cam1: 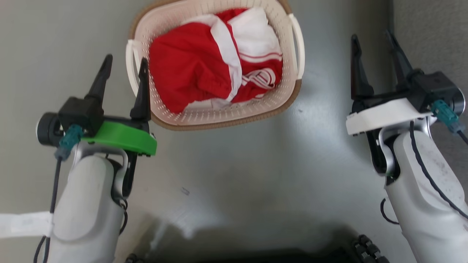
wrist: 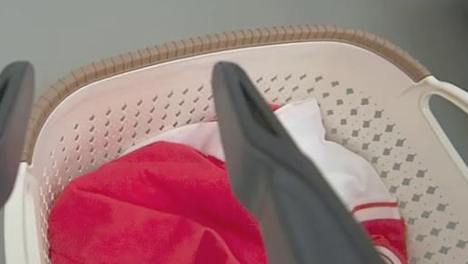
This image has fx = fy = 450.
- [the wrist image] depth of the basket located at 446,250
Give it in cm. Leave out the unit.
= 36.6
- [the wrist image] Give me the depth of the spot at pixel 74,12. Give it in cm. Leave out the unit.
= 45.1
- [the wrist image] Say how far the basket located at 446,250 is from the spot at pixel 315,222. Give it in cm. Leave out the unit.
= 32.3
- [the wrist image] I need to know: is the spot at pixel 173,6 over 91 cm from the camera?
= nope
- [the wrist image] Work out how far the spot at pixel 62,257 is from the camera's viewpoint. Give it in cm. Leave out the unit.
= 27.8
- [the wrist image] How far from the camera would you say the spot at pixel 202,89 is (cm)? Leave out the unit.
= 32.0
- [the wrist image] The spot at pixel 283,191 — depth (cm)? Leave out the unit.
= 8.1
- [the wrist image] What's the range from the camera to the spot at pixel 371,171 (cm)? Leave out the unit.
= 39.6
